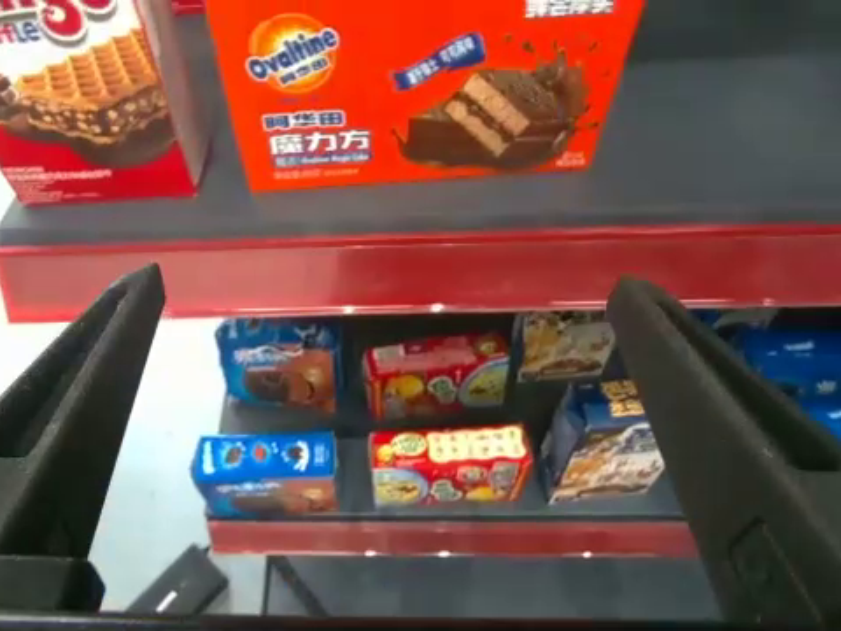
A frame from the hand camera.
Estimate depth: the dark blue cracker box located at 263,475. [cm] Tell me briefly.

52 cm or so.

Estimate depth: the waffle box located at 400,90. [cm] Tell me briefly.

24 cm or so.

Estimate depth: the red box located at 435,465. [cm] Tell me briefly.

52 cm or so.

Need the dark blue cracker box located at 263,475's length. [cm] Answer in a sentence.

I'd put the dark blue cracker box located at 263,475 at 13 cm.

How far apart, point to point, are the dark blue cracker box located at 263,475 and the waffle box located at 400,90? [cm] Answer in a sentence.

They're about 38 cm apart.

What length does the red box located at 435,465 have? [cm] Answer in a sentence.

It's about 14 cm long.

